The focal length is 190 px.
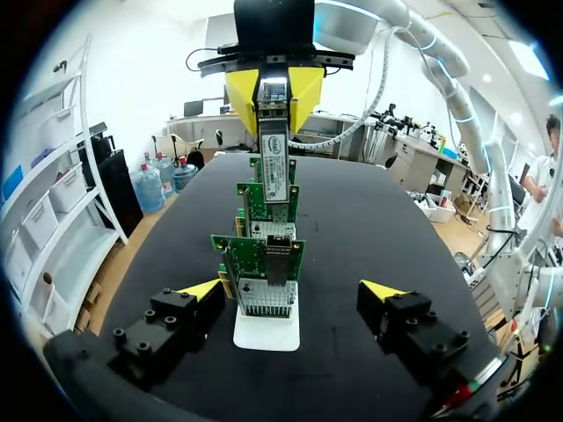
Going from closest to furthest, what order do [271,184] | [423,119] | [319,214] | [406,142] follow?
[271,184]
[319,214]
[406,142]
[423,119]

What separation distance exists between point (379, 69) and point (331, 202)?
123.57 inches

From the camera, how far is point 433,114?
6.951ft

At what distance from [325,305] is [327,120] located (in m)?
2.826

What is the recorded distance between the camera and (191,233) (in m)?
0.322

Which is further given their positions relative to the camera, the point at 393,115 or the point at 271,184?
the point at 393,115

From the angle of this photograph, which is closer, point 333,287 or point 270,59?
point 270,59

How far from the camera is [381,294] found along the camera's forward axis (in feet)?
0.268

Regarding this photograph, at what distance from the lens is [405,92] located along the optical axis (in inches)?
82.80

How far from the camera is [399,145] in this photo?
1.702 meters

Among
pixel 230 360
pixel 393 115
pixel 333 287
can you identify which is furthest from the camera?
pixel 393 115

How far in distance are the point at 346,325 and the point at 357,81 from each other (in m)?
3.180

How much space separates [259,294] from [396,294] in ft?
0.384

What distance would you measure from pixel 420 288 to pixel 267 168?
0.323 metres

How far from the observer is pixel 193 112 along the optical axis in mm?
2098

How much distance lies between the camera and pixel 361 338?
19.1 centimetres

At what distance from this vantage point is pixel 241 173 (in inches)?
21.14

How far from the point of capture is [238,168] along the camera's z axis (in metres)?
0.569

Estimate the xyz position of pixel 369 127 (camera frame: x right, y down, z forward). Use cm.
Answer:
(114.2, -125.2, 227.4)

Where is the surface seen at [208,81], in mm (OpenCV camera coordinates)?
(-1364, -2217, 2248)

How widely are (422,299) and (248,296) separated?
0.140m

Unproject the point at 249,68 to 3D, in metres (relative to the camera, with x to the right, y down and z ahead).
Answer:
(-0.038, -0.136, 0.129)

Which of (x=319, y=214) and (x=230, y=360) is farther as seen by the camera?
(x=319, y=214)
